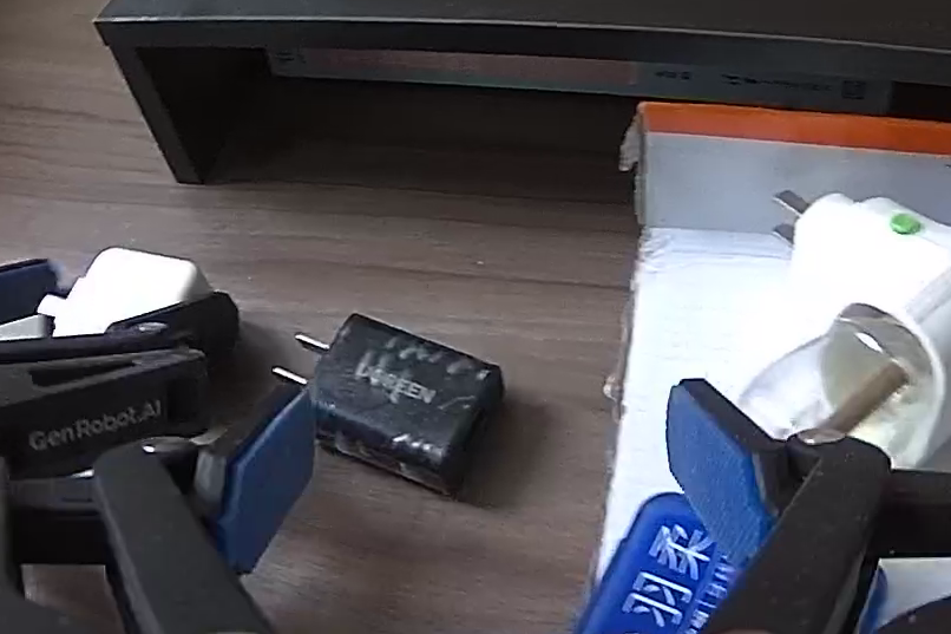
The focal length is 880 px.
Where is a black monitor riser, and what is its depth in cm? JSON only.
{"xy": [719, 0], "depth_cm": 22.6}
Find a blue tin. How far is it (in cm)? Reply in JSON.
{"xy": [660, 579], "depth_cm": 16.5}
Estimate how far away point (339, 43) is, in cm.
24.7
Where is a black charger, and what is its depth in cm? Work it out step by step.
Pixel: (406, 402)
Endpoints: (359, 458), (410, 332)
Span in the image = sqrt((410 - 359)**2 + (458 - 332)**2) = 136 px
True span ~ 3.6 cm
Depth = focal length * true span / span in the image = 880 * 3.6 / 136 = 23.3 cm
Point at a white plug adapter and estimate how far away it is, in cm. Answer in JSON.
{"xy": [907, 319], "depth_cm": 17.3}
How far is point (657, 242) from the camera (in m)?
0.263
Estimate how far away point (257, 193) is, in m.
0.305
